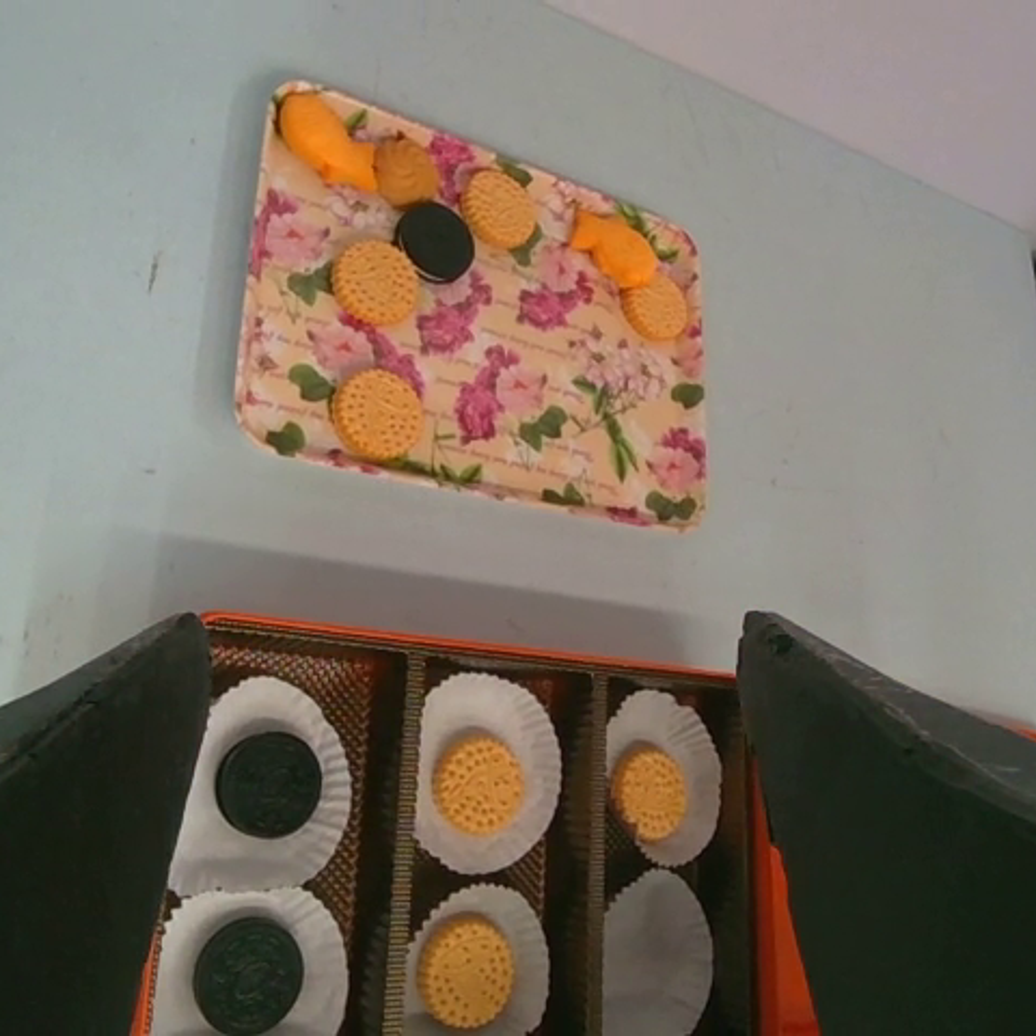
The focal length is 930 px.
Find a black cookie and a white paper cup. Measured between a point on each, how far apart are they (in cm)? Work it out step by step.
Black cookie: pixel (251, 961), depth ≈ 39.4 cm
White paper cup: pixel (225, 862), depth ≈ 39.9 cm
Offset in the image plane ≈ 4.3 cm
Depth offset = 39.9 − 39.4 = 0.5 cm
Straight-line distance = √(offset in the image plane² + depth offset²) = √(4.3² + 0.5²) = 4.3 cm
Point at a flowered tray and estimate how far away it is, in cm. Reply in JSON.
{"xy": [562, 400], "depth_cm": 55.4}
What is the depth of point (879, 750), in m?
0.096
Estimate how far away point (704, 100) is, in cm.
68.2
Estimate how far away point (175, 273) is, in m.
0.456
